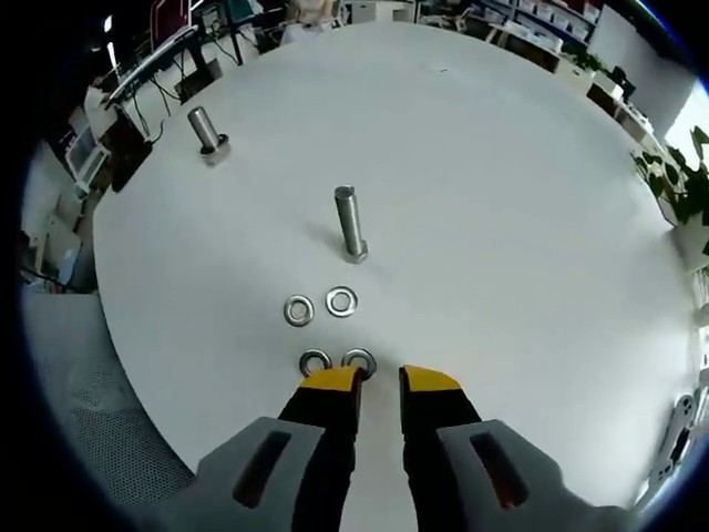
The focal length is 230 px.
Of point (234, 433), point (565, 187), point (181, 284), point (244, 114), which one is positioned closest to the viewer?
point (234, 433)

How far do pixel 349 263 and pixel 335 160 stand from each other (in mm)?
96

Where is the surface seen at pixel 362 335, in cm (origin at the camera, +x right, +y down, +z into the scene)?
(-0.7, 4.2, 13.1)

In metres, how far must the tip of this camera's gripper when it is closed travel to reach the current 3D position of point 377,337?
0.02

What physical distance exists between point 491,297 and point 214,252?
0.669 feet

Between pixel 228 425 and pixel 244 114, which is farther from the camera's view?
pixel 244 114

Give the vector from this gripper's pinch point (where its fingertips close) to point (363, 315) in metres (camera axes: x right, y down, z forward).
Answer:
(-0.018, -0.025, 0.008)

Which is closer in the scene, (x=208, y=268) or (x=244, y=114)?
(x=208, y=268)

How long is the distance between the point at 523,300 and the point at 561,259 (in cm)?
6.1

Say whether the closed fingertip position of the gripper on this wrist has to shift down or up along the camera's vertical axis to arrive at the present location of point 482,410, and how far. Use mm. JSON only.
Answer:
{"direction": "down", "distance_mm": 35}

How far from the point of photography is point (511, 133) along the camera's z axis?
0.21 m

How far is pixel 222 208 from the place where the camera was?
0.17 m

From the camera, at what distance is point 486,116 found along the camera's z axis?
0.735 ft

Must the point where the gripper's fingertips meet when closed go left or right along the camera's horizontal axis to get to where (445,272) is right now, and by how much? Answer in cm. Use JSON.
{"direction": "right", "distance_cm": 3.4}

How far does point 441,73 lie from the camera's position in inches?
10.85

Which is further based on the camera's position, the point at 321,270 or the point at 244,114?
the point at 244,114

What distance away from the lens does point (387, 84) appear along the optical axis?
0.25 metres

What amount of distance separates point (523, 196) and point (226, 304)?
10.02 inches

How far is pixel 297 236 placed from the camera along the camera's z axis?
0.509 ft

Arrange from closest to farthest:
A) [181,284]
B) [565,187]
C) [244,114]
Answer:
[181,284] < [565,187] < [244,114]

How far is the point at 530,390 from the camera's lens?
0.11 meters

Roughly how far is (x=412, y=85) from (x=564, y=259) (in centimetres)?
27.9

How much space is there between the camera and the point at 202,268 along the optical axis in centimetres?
14.5

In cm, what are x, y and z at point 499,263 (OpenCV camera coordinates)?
(8.8, 0.0, 14.9)

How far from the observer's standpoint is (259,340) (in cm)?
12.8

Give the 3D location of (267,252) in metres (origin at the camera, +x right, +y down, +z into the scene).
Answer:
(-0.075, -0.008, 0.151)
